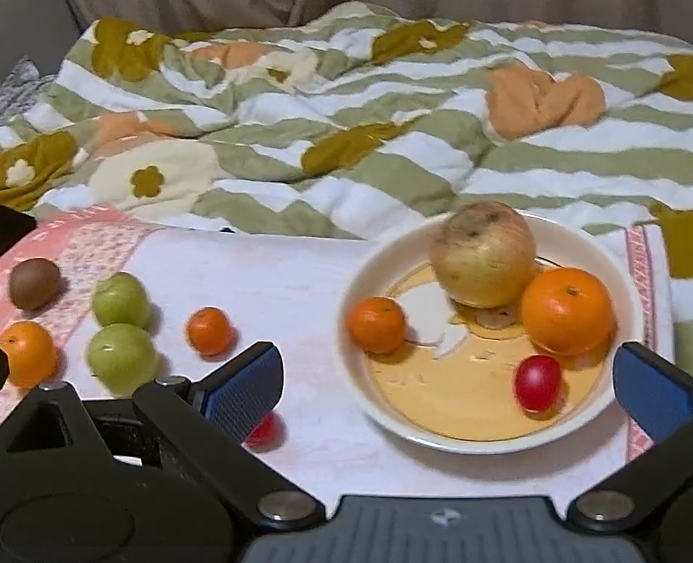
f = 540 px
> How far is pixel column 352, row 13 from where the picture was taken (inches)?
About 51.3 in.
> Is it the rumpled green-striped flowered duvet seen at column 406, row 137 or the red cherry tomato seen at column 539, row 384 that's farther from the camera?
The rumpled green-striped flowered duvet.
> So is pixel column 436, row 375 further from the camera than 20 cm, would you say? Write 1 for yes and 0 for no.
1
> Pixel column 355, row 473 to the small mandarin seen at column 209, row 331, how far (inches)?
About 5.9 in.
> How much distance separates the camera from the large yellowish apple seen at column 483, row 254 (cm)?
About 32.7 cm.
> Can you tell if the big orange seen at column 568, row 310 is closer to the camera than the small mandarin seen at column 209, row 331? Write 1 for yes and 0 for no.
1
